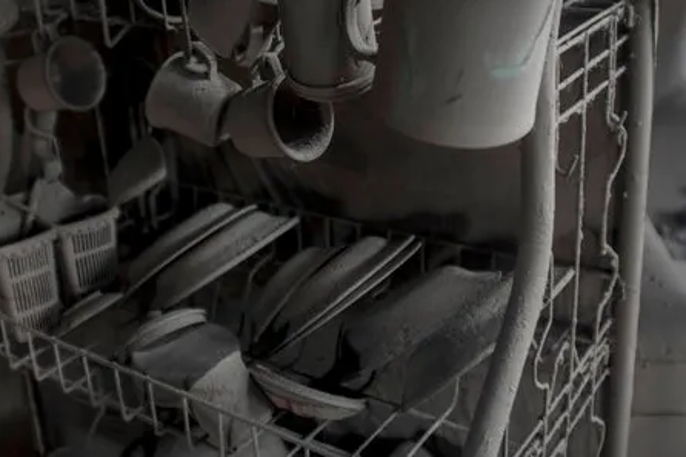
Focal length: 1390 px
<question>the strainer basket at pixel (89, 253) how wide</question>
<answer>That'd be about 5.7 centimetres.</answer>
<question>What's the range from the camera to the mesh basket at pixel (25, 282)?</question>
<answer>Approximately 125.1 centimetres.</answer>
